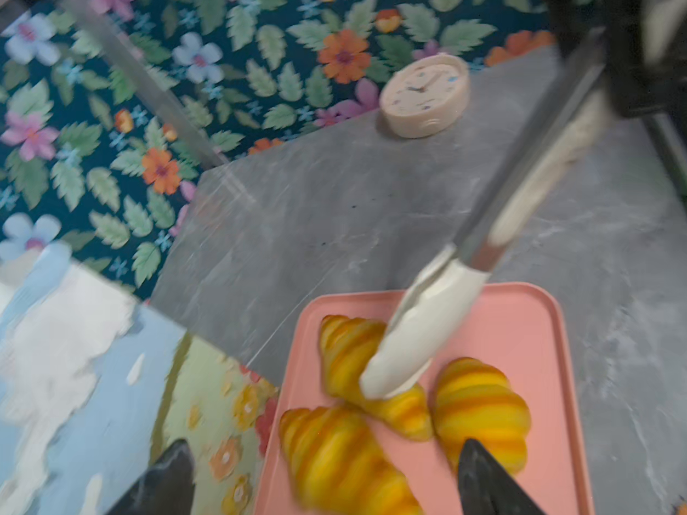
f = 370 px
1. Which way should someone move the glossy golden croissant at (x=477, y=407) so it appears centred left-to-right in the photo, with the camera unchanged?
left
2. Which side of the jaws is the tray at (x=510, y=332) on in the picture, left or right?
right
